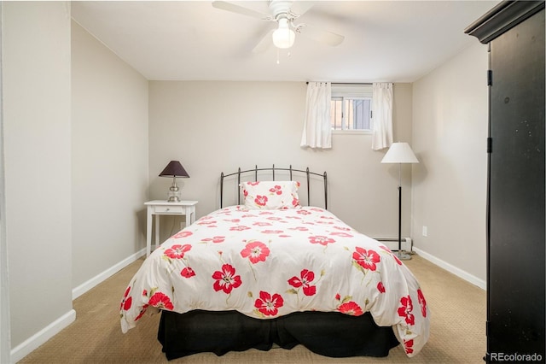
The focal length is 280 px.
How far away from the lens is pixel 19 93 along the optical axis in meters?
1.62

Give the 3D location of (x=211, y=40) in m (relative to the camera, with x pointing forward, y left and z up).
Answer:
(2.71, 0.59, 1.35)

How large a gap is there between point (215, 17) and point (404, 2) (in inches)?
58.0

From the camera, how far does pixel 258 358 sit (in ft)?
5.37

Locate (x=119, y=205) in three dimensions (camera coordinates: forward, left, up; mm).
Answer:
(3188, 1726, -264)

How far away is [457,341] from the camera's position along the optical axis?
1793mm

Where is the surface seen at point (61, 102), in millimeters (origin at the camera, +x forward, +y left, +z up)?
(1939, 1448, 547)

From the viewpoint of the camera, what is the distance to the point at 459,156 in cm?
302

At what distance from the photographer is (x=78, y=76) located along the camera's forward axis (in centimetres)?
249

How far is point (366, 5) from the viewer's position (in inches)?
84.5

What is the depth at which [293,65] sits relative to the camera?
3.31m

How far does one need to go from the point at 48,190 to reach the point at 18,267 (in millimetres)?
482

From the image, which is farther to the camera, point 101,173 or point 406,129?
point 406,129

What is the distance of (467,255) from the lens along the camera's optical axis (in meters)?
2.90

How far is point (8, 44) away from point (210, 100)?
2.43m

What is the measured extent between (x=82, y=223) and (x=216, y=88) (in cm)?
233

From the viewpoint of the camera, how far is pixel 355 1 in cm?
209

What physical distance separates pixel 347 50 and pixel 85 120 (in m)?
2.64

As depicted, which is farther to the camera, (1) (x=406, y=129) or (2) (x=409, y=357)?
(1) (x=406, y=129)

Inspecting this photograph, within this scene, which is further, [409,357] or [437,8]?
[437,8]

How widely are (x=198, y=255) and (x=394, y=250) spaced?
3165mm

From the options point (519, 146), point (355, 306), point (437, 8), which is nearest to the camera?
point (519, 146)

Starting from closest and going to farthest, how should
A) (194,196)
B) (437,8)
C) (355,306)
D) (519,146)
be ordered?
(519,146) < (355,306) < (437,8) < (194,196)
